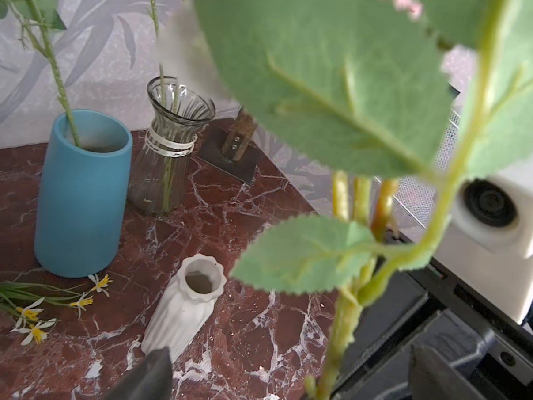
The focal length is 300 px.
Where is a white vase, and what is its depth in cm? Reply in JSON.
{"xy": [179, 303], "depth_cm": 31.5}
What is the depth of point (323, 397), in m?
0.12
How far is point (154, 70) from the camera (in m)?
0.62
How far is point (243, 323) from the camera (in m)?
0.50
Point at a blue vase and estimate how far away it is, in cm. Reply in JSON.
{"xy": [85, 175], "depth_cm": 31.0}
